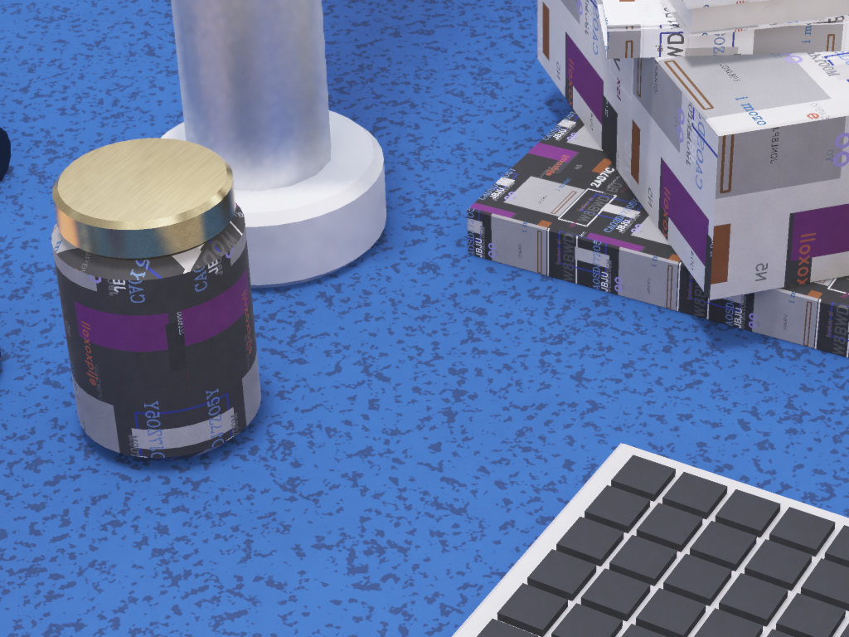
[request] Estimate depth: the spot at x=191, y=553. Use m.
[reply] about 0.688 m
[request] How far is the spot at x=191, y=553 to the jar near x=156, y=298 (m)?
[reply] about 0.086 m
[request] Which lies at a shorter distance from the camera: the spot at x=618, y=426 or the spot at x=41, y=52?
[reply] the spot at x=618, y=426
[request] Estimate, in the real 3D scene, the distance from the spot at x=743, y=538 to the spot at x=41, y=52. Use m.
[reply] about 0.499 m
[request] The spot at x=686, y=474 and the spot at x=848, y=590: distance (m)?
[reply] about 0.075 m
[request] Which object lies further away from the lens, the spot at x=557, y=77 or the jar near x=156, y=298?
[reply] the spot at x=557, y=77
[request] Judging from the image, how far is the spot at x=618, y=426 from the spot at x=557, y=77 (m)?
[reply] about 0.224 m
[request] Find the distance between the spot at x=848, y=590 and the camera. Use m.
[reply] about 0.638 m
